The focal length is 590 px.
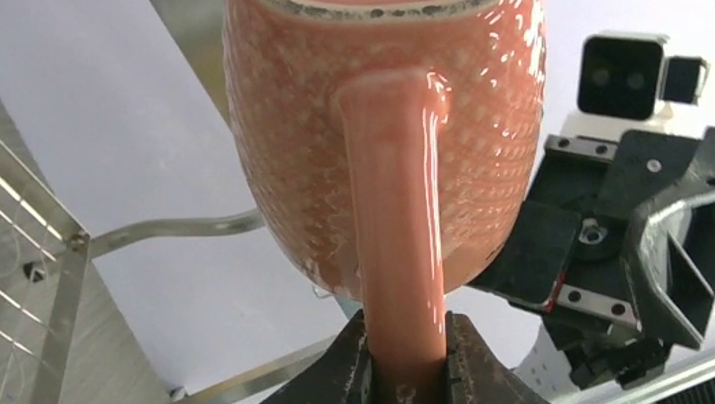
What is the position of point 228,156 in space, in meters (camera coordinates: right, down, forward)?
(-0.171, -0.060, 0.823)

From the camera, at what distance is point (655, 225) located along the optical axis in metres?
0.19

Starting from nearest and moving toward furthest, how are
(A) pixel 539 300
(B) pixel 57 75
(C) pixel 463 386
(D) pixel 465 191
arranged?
(C) pixel 463 386 < (D) pixel 465 191 < (A) pixel 539 300 < (B) pixel 57 75

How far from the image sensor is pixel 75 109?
2.657ft

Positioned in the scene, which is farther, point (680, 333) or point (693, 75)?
point (693, 75)

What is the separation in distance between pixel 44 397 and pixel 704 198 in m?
0.55

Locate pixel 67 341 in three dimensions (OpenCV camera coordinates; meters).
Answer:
(-0.281, 0.138, 0.594)

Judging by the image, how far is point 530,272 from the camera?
10.43 inches

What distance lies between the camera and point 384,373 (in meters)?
0.11

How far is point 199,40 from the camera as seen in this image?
294 millimetres

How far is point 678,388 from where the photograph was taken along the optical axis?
846mm

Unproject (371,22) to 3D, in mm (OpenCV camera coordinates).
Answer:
(2, -27, 90)

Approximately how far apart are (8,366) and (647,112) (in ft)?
1.96

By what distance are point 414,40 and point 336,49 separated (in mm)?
12

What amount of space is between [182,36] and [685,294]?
0.821 feet

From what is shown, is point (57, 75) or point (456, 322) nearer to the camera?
point (456, 322)

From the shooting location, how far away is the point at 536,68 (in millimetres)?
105

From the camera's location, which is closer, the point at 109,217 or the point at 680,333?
the point at 680,333

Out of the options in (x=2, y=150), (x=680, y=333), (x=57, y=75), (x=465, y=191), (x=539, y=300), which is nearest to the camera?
(x=465, y=191)

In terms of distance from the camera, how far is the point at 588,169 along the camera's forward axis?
0.29 m

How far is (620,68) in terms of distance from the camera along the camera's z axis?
11.85 inches

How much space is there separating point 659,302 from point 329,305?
69.0 cm

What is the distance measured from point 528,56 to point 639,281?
0.396ft
